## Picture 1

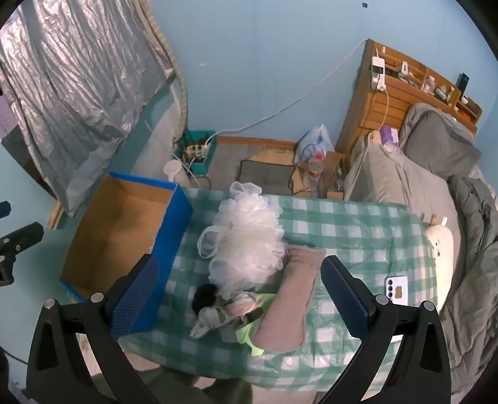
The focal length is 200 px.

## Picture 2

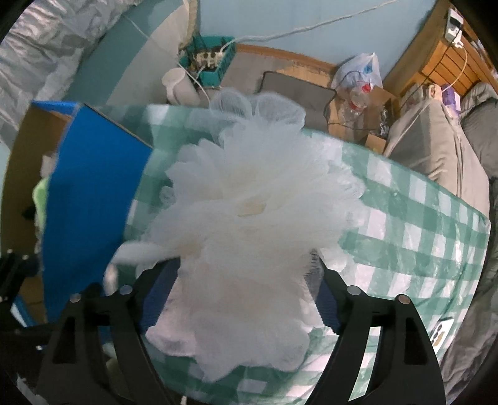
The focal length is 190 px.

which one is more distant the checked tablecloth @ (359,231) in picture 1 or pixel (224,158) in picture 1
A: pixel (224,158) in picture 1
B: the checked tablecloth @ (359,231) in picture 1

A

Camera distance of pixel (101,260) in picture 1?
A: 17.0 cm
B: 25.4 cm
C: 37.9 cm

C

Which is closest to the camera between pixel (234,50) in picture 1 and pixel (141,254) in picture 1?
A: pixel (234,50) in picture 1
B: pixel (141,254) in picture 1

B

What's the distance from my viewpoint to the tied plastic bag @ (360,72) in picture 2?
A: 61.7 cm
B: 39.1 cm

A

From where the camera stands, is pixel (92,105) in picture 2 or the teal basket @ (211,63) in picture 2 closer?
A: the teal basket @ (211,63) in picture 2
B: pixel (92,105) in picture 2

B

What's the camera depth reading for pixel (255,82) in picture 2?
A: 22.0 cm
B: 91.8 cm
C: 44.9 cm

B

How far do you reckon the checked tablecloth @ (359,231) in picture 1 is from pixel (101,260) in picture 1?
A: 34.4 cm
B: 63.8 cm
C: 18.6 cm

B

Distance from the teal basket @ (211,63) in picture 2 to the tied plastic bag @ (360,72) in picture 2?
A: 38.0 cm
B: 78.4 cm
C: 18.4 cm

B

